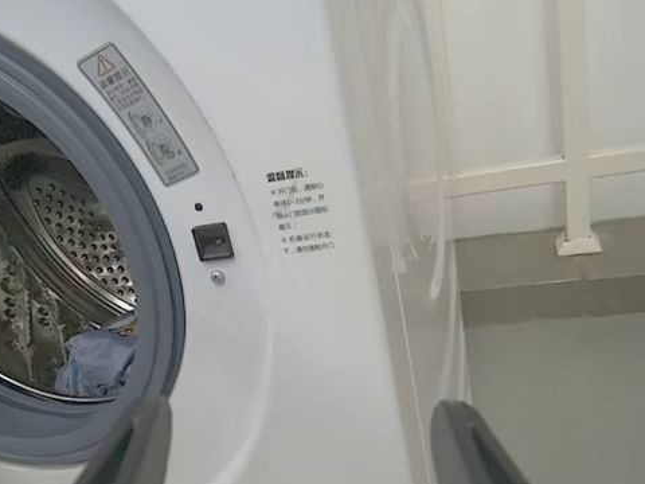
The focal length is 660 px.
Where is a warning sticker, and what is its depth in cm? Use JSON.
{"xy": [104, 66], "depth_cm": 35.6}
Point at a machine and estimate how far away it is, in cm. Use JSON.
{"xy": [50, 50], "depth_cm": 36.0}
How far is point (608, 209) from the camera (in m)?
1.162
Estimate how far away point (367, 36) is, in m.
0.355
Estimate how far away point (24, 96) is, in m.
0.370
